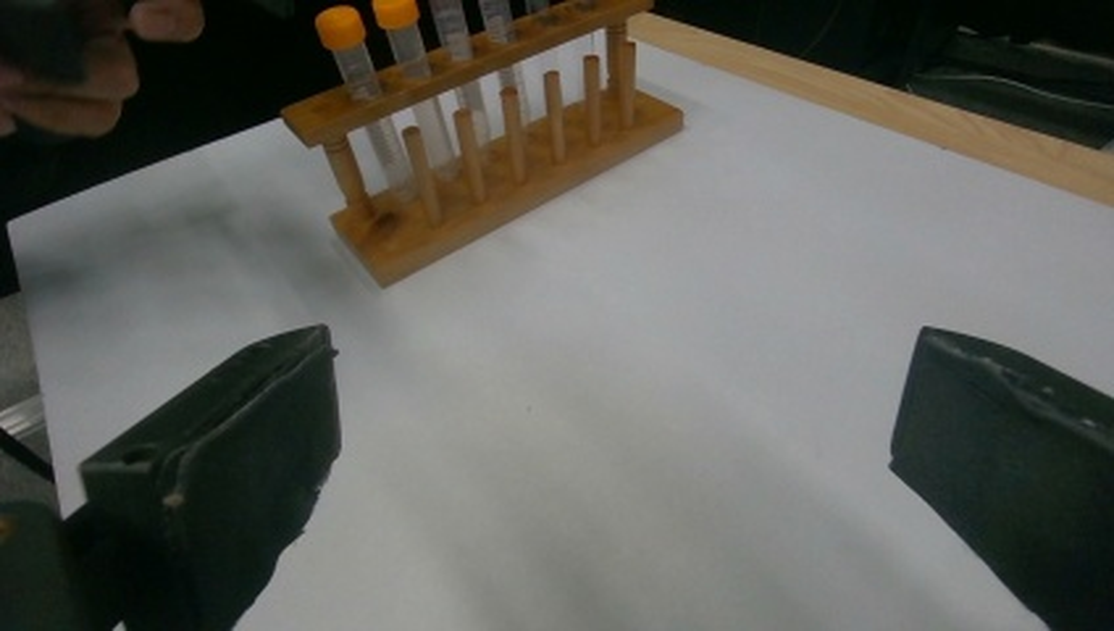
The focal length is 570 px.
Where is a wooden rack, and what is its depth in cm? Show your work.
Position in the image: (550, 151)
Edge pixels: (342, 194), (634, 55)
Span in pixels = sqrt((634 - 342)**2 + (194 - 55)**2) = 323 px
Real span ~ 20.3 cm
Depth = focal length * real span / span in pixels = 570 * 20.3 / 323 = 35.8 cm
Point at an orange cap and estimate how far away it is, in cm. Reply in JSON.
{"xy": [342, 32], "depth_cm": 27.1}
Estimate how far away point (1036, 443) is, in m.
0.062
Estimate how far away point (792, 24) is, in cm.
135.6
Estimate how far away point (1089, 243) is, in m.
0.295
